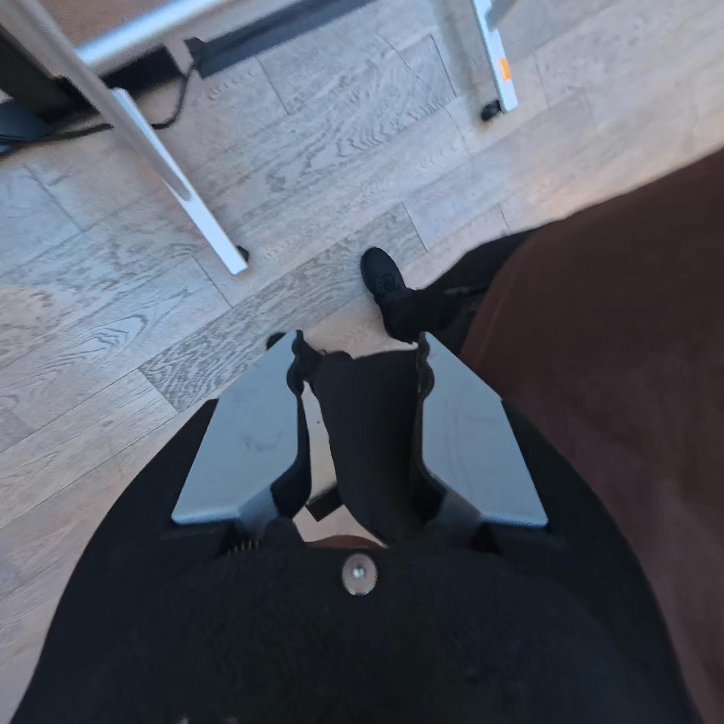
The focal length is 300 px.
Operator: What's the depth of the grey wood-look floor at [117, 313] in this frame?
(A) 2.271 metres (B) 0.798 metres (C) 1.346 metres (D) 0.473 metres
Robot: B
Operator: What's the depth of the brown garment at [607, 353] in this frame?
(A) 0.093 metres (B) 0.141 metres
Robot: B
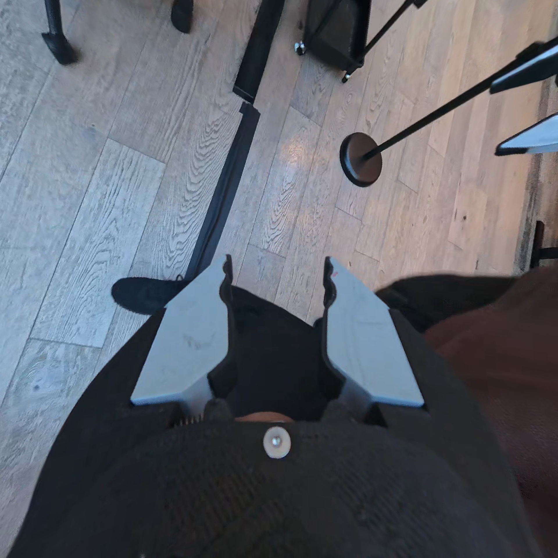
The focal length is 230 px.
Operator: What's the depth of the brown garment at [498, 362] in this frame?
(A) 0.221 metres (B) 0.042 metres (C) 0.073 metres (D) 0.127 metres
Robot: D
Operator: What's the depth of the grey plank floor at [90, 181] in this frame?
(A) 0.674 metres (B) 0.377 metres
Robot: A
